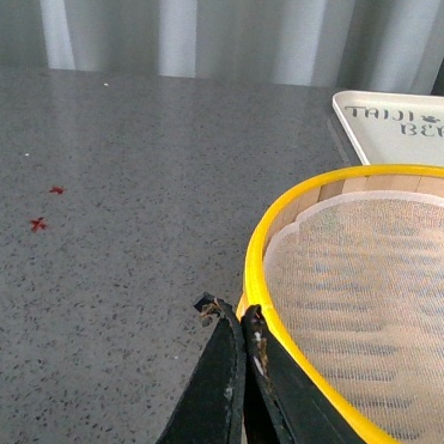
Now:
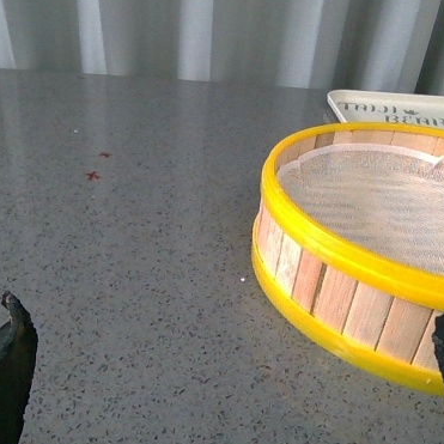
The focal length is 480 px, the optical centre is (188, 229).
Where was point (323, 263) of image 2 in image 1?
hidden
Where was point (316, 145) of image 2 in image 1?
[320, 197]
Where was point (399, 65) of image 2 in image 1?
[415, 62]
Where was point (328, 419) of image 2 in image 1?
out of view
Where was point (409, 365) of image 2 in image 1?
out of view
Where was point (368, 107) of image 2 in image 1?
[380, 112]
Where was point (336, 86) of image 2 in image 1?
[343, 84]
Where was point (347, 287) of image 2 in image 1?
out of view
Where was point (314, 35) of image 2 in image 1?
[316, 26]
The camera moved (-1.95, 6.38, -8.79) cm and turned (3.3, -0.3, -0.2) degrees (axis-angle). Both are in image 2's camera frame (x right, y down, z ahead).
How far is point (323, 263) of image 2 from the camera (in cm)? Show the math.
Match in image 1: hidden, so can't triangulate
Depth by eye ≈ 24.4 cm
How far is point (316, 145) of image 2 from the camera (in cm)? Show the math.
Match in image 1: (320, 197)
Lens distortion: small
With the camera's turn undone = (320, 197) rotated by (-3.3, 0.3, 0.2) degrees = (322, 225)
Disparity in y = 225 − 145 = 80 px
Pixels from centre = 225 − 229 = -4 px
Depth = (focal length × move down − pixels from centre × move ahead) / disparity = (480 × 6.38 − (-4) × (-8.79)) / 80 = (3062.4 − 35.16) / 80 = 3027.24 / 80 = 37.8 cm
